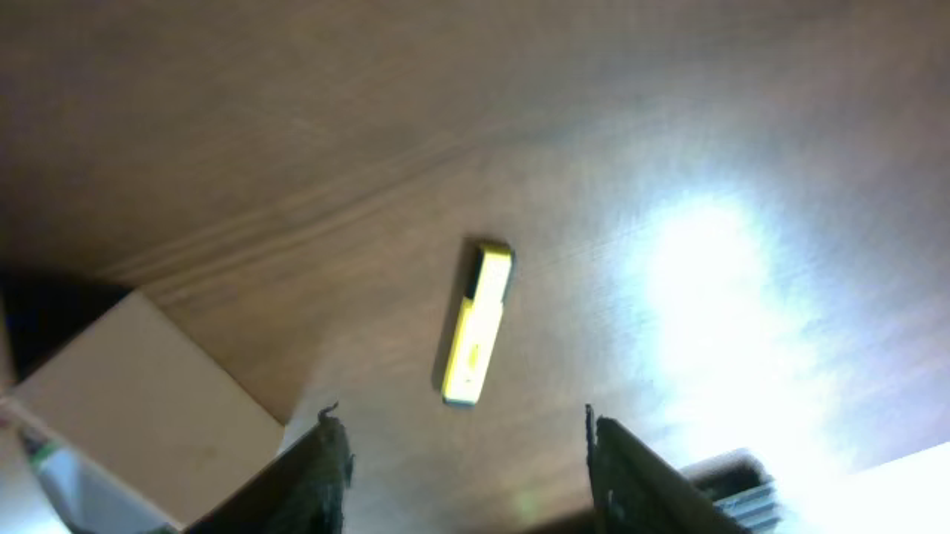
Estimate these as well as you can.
Side to side, the width of the yellow highlighter located at <483, 301> is about 25 millimetres.
